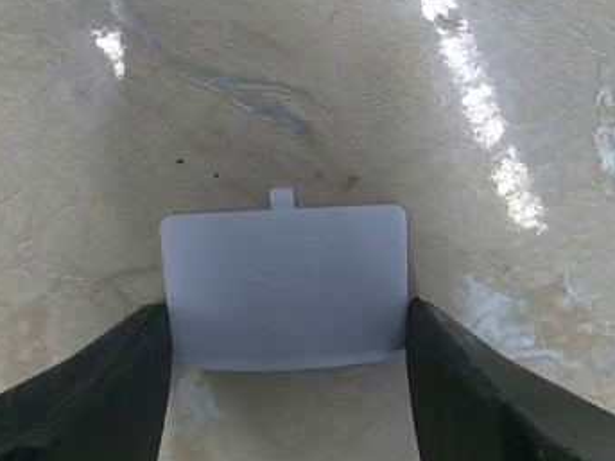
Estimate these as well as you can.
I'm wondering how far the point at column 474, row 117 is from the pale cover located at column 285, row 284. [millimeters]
49 mm

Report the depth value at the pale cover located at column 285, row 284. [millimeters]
140 mm

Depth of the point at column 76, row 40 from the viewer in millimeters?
128 mm

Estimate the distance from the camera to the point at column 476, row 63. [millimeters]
132 mm

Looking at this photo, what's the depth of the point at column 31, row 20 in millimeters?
127 mm

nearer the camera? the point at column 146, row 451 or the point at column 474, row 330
the point at column 146, row 451

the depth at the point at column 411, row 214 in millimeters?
143 mm

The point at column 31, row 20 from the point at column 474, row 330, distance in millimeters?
108 mm

